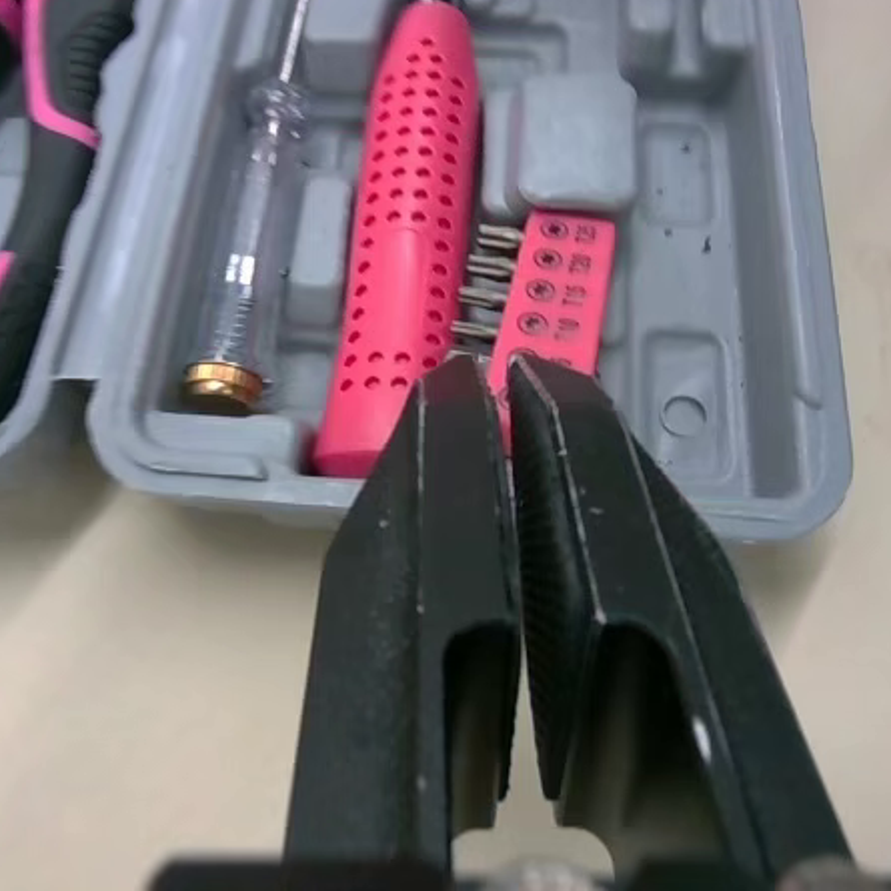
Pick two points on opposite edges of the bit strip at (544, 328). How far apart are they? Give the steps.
True span: about 1.7 cm
Opposite edges: (504, 320), (600, 339)
Span in the image = sqrt((600 - 504)^2 + (339 - 320)^2) = 98 px
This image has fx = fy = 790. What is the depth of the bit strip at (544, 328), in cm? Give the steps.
Distance from the camera = focal length * true span / span in the image = 790 * 1.7 / 98 = 13.7 cm
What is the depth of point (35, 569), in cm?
13.1
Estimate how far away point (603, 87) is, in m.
0.15
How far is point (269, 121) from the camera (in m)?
0.16
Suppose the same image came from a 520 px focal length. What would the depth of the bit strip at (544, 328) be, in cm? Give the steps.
Distance from the camera = focal length * true span / span in the image = 520 * 1.7 / 98 = 9.0 cm
